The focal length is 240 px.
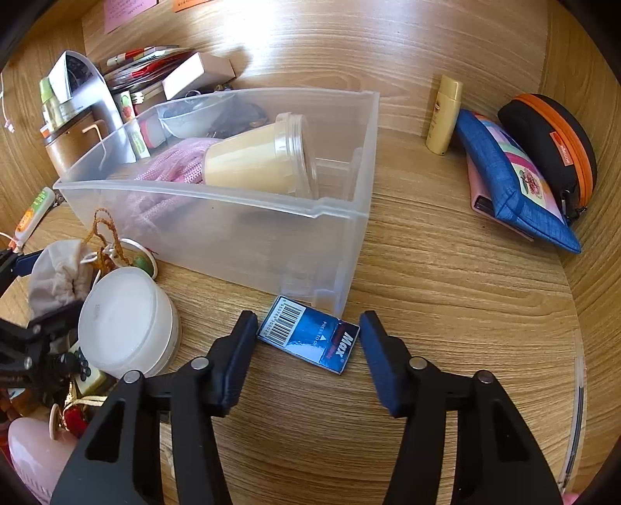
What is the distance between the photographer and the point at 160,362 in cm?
10.2

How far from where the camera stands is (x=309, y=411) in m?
0.099

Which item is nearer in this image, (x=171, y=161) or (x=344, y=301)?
(x=344, y=301)

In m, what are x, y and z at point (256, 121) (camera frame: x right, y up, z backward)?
(-0.050, 0.136, -0.207)

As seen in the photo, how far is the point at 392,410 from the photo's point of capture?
0.064 m

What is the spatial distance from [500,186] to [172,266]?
24.9cm

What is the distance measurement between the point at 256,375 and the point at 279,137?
0.418 feet

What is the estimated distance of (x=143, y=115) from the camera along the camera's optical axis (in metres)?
0.195

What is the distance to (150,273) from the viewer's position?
13.7 centimetres

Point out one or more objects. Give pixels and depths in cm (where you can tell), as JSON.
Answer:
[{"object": "blue pouch", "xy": [512, 183]}, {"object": "clear plastic bin", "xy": [248, 229]}, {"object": "small blue Max staple box", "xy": [311, 335], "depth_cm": 11.7}]

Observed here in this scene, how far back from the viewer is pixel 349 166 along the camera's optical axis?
8.48 inches

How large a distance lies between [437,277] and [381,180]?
108 millimetres

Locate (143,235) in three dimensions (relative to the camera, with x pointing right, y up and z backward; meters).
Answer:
(-0.105, 0.015, -0.128)

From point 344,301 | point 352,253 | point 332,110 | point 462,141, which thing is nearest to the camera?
point 352,253

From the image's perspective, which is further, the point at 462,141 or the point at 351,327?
the point at 462,141

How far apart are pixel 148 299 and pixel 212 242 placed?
46mm

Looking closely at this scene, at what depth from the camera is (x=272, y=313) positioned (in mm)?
125

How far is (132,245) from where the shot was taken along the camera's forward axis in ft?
0.474
